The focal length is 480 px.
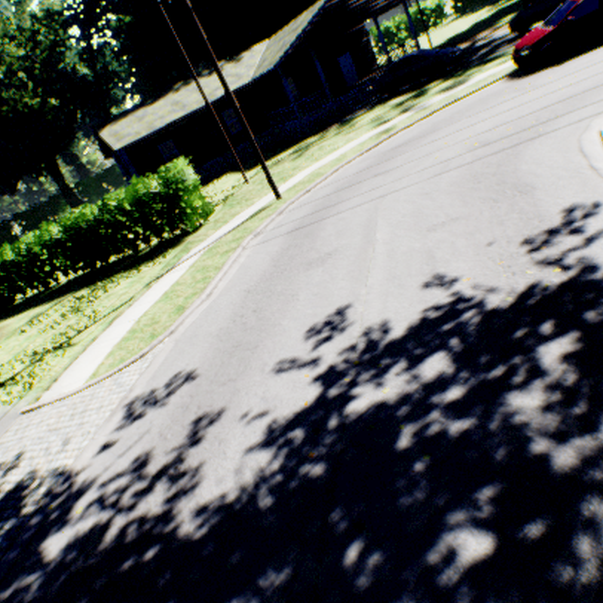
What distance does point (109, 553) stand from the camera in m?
5.42

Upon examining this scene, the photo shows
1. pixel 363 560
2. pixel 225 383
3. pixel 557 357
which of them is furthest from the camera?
pixel 225 383

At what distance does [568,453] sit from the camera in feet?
13.6

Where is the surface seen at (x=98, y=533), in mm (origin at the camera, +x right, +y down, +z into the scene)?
(-2503, 2851, 5779)

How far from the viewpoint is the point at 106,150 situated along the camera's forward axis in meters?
38.4

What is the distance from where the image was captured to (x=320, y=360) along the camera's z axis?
7.03 metres

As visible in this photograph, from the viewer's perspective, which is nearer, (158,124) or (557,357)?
(557,357)

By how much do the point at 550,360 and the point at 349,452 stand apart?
91.9 inches

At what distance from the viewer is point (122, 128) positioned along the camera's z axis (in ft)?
104

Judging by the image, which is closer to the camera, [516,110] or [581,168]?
[581,168]

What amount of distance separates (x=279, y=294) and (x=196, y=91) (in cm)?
2844

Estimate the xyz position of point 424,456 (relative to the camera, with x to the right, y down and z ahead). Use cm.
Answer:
(119, 152, 474)

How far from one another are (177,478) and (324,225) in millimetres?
8087

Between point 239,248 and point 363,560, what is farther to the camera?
point 239,248

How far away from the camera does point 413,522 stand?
165 inches

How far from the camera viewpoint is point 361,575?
3.98m

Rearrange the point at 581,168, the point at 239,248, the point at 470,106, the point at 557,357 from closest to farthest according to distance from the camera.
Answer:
the point at 557,357 → the point at 581,168 → the point at 239,248 → the point at 470,106

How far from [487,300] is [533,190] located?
11.6 feet

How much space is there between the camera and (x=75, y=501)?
6575mm

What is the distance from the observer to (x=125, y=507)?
6.00 metres

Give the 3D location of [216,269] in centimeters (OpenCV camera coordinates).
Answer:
(-239, -90, 1306)

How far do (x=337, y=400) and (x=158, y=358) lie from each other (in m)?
4.97

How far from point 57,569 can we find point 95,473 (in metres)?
1.56
